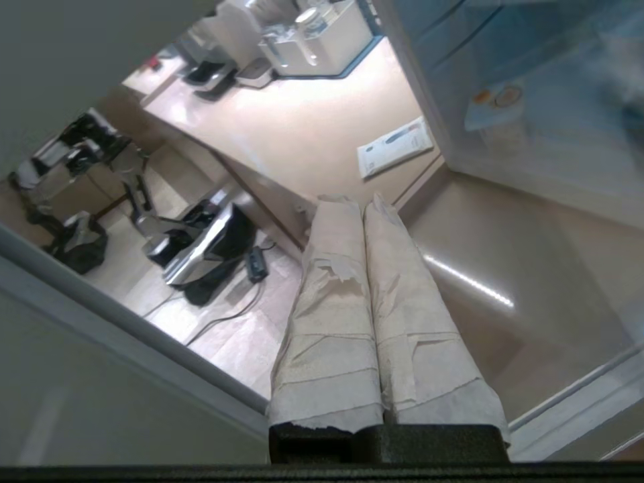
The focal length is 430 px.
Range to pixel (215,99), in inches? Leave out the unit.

63.4

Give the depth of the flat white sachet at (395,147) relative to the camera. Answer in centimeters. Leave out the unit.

74.7

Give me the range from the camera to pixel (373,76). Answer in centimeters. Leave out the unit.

98.3

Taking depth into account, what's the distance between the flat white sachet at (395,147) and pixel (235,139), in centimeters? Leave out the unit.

62.6

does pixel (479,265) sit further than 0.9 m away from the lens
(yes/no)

No

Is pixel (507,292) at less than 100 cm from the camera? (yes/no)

Yes

